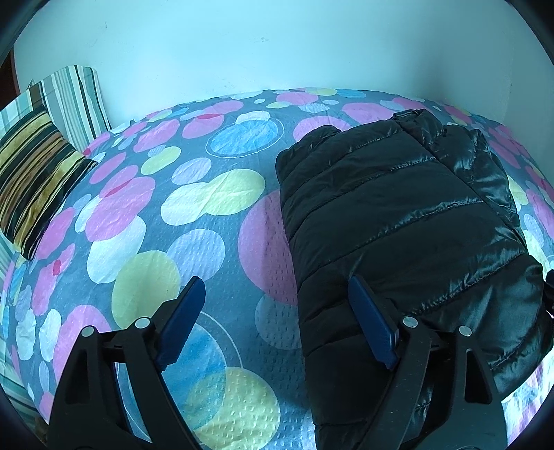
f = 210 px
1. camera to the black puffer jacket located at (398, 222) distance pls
I'd say 11.5 cm.
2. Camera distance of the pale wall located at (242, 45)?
It's 51.8 cm away.
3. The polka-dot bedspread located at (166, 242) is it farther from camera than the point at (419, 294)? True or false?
True.
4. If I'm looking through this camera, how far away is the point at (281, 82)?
I'd estimate 61.8 cm.
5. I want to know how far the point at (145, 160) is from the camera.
42.5 cm or so.
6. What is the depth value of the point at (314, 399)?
I'd estimate 9.4 cm.
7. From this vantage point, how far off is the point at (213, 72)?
Estimated at 59.5 cm.
